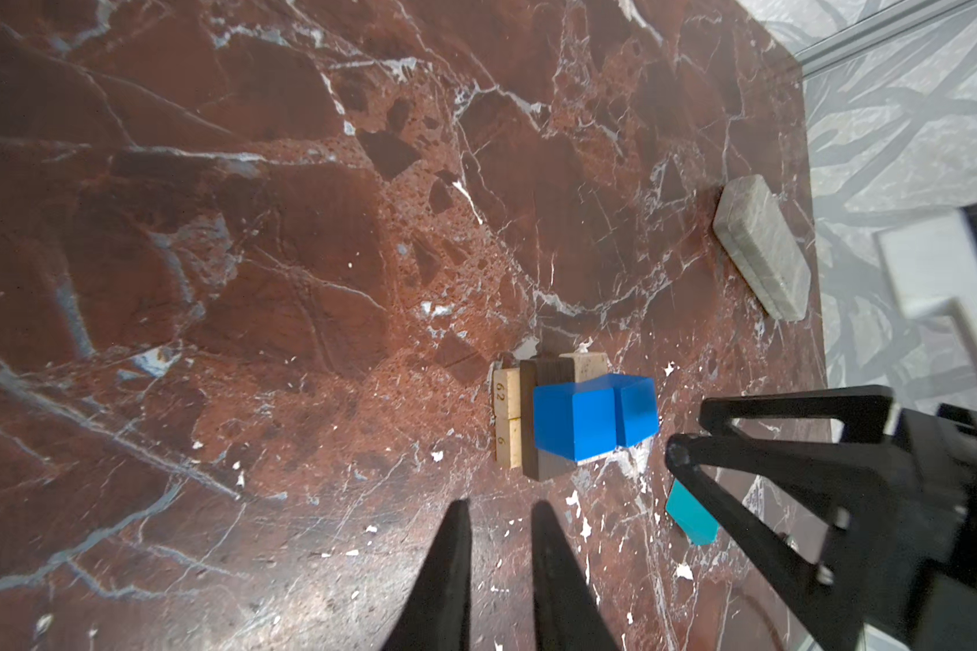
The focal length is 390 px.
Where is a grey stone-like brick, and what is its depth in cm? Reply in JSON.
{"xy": [761, 246], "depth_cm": 38.4}
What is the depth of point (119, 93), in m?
0.14
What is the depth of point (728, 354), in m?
0.40
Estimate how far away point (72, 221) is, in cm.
13.2
